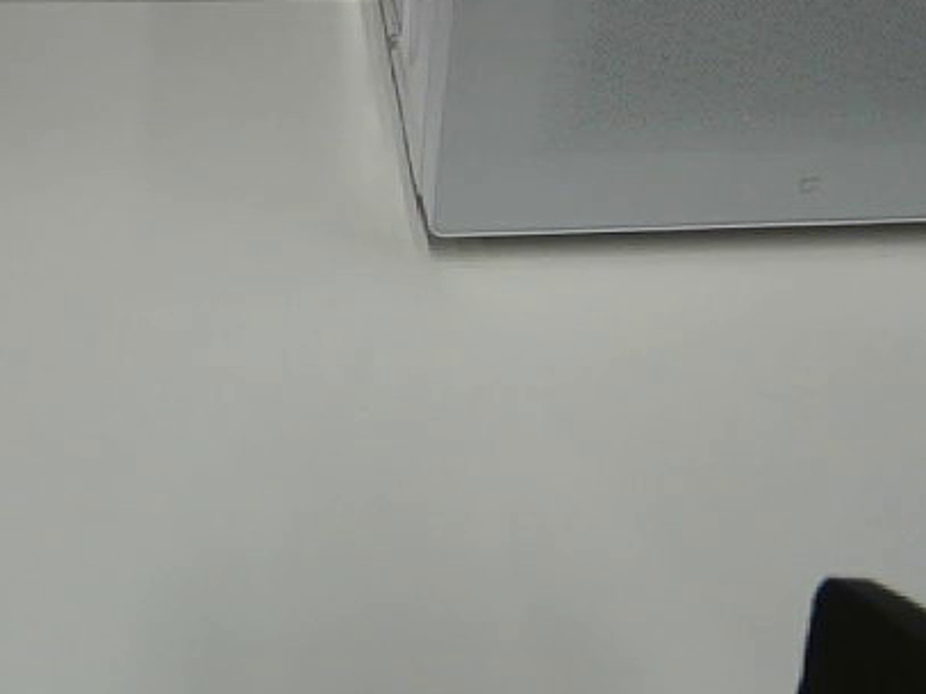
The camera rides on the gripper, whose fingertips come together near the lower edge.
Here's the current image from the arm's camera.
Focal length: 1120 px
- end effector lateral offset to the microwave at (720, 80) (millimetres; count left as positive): -128
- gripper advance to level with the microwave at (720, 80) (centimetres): 28.6
